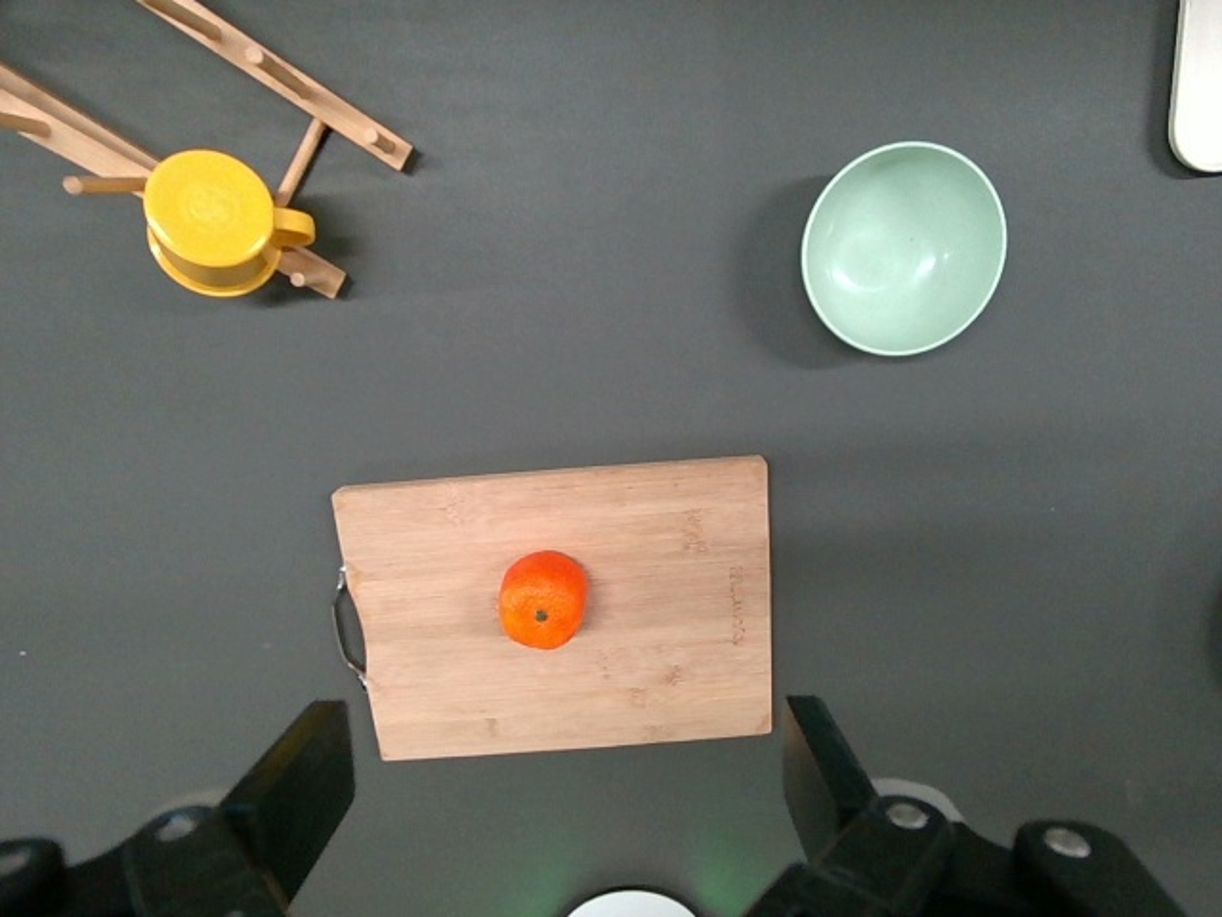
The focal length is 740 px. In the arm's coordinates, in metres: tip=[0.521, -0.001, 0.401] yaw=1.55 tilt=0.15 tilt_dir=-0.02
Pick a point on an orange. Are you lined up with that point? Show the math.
Orange: pixel (545, 597)
Going straight down, the gripper lands at: (602, 423)
Gap right in the picture: about -0.042 m
Gap up in the picture: about -0.112 m
Picture right, in the arm's axes = (cos(yaw), sin(yaw)) = (cos(1.55), sin(1.55)) = (0.021, 1.000)
Picture up, in the arm's axes = (-sin(yaw), cos(yaw)) = (-1.000, 0.021)
Move = gap right * picture right + gap up * picture up = -0.042 * (0.021, 1.000) + (-0.112) * (-1.000, 0.021) = (0.111, -0.044) m
New position = tip + move = (0.521, -0.001) + (0.111, -0.044) = (0.632, -0.045) m
Distance to move = sqrt(0.111^2 + (-0.044)^2) = 0.119 m
Lined up (within 0.02 m)? 0.119 >= 0.02, so no
